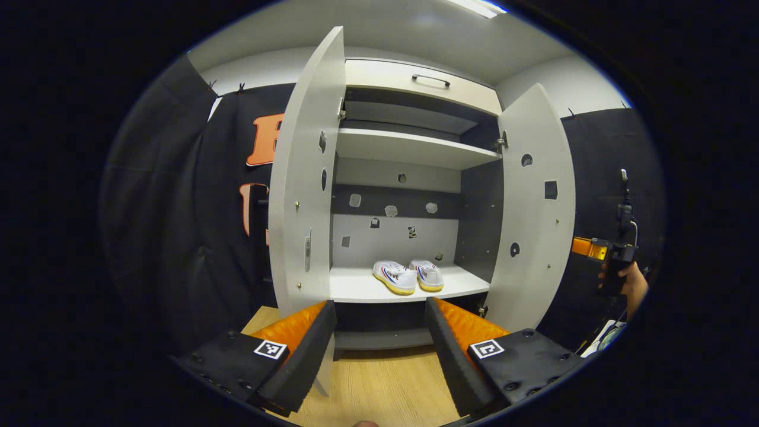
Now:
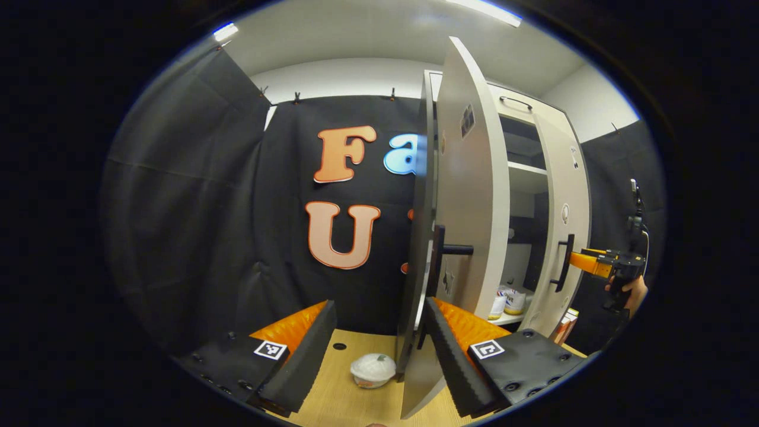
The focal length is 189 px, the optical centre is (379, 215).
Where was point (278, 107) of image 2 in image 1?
[223, 98]
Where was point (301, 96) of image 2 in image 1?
[245, 86]
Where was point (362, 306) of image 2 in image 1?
hidden
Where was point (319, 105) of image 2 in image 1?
[259, 94]
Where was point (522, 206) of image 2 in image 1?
[449, 182]
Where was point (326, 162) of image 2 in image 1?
[258, 146]
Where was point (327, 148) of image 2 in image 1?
[259, 134]
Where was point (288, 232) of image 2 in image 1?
[226, 215]
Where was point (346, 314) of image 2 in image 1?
hidden
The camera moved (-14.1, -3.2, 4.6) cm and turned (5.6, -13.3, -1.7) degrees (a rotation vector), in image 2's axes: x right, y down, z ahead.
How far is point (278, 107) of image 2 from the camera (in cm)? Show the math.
Match in image 1: (223, 98)
Lens distortion: too large to triangulate
Depth ≈ 82.6 cm
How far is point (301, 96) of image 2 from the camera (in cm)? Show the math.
Match in image 1: (245, 86)
Lens distortion: too large to triangulate
Depth ≈ 87.7 cm
